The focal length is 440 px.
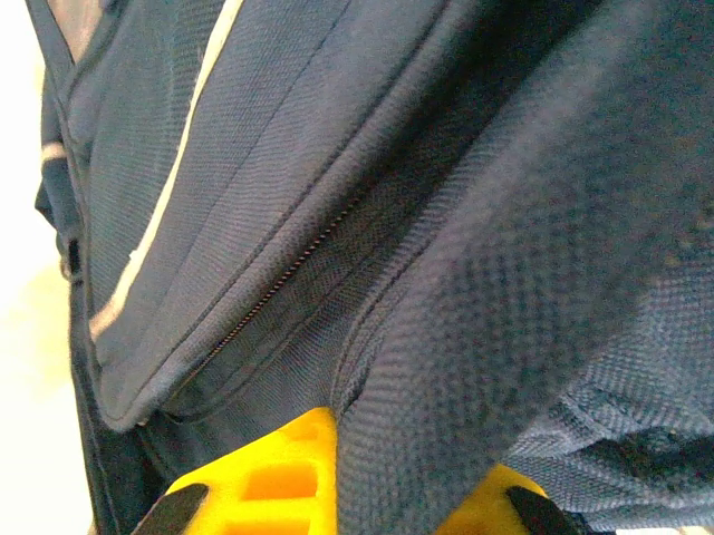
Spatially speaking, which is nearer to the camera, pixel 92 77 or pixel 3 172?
pixel 92 77

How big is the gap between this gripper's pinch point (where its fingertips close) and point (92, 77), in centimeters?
25.7

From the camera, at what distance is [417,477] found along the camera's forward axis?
61mm

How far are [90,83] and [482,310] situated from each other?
27.1 centimetres

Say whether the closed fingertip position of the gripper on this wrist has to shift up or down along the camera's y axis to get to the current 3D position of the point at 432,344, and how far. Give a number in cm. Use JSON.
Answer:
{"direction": "up", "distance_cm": 2.5}

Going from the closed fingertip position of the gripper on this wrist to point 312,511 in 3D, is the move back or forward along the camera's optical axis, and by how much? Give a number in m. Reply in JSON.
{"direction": "back", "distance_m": 0.035}

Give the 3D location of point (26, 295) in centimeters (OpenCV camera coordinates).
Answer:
(-33.7, 2.5, 44.4)

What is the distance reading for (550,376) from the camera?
61 mm

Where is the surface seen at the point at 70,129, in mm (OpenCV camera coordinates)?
(-171, -85, 260)

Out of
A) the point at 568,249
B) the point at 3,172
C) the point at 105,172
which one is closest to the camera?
the point at 568,249

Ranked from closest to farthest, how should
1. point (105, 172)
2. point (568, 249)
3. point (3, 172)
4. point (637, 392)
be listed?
point (568, 249) → point (637, 392) → point (105, 172) → point (3, 172)

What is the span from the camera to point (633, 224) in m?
0.061

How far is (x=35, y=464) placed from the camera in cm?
45.2

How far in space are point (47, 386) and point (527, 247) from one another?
54.5 cm

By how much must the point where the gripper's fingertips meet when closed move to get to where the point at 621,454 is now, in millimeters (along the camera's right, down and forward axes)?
(62, 7, 10)

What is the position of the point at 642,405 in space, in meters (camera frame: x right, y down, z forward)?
(0.060, 0.028, 0.091)

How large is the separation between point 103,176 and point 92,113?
5.7 cm

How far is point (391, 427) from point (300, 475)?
18 millimetres

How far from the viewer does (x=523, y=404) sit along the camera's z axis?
0.061m

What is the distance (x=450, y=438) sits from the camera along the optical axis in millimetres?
62

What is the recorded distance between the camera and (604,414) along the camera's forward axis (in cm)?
9.4

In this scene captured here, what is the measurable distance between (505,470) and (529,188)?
0.141 feet

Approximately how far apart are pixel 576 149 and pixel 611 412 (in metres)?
0.062

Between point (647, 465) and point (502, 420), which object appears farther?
point (647, 465)

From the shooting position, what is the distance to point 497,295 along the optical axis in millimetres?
63

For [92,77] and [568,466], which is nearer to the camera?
[568,466]

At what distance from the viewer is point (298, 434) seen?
0.080 m
